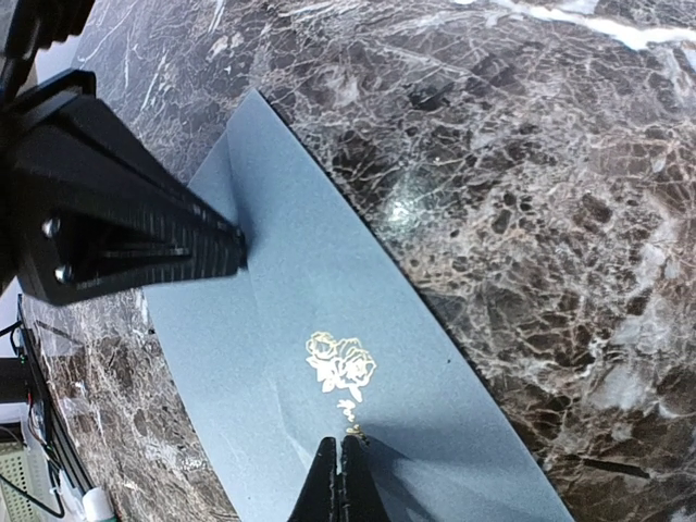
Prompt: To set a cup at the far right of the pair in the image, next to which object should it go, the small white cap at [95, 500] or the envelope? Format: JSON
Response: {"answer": "the envelope"}

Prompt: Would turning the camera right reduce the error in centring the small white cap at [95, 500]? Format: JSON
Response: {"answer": "no"}

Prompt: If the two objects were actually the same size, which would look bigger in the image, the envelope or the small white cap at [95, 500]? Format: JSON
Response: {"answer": "the envelope"}

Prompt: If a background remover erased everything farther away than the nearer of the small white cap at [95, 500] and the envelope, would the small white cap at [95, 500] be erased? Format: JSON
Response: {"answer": "yes"}

